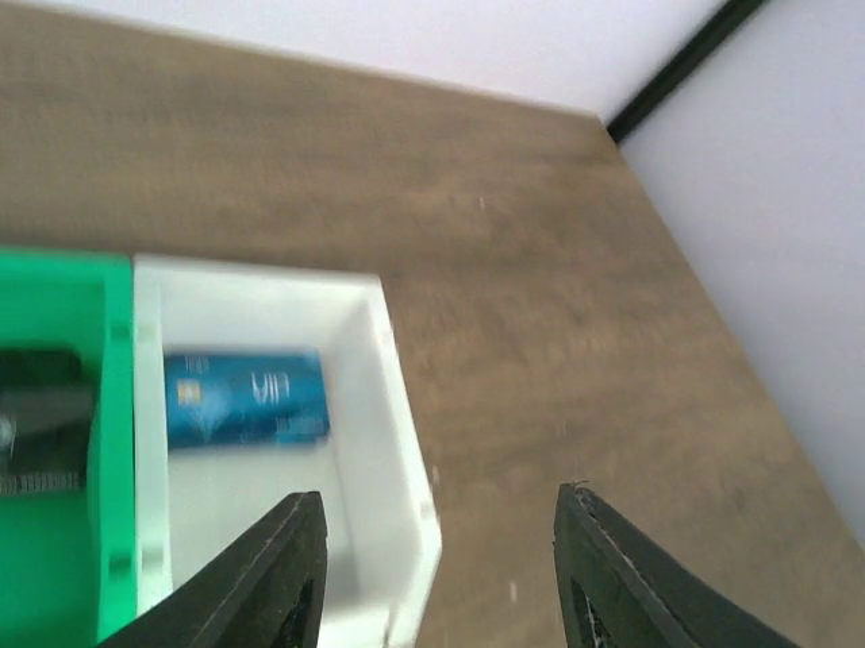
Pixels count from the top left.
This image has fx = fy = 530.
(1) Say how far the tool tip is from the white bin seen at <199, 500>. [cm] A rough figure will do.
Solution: 22 cm
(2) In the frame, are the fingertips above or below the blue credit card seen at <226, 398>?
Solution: Below
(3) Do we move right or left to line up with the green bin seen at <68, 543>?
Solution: Left
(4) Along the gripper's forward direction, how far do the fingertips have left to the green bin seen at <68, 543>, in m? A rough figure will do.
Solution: 0.10 m
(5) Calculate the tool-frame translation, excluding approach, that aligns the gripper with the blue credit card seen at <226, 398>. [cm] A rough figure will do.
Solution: Left: 11 cm, then down: 8 cm
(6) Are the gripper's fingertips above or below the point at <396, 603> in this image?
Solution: Above
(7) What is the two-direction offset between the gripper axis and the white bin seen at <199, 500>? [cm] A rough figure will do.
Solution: Left: 12 cm, then down: 12 cm
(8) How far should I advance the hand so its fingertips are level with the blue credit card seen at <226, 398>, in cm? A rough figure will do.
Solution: 17 cm
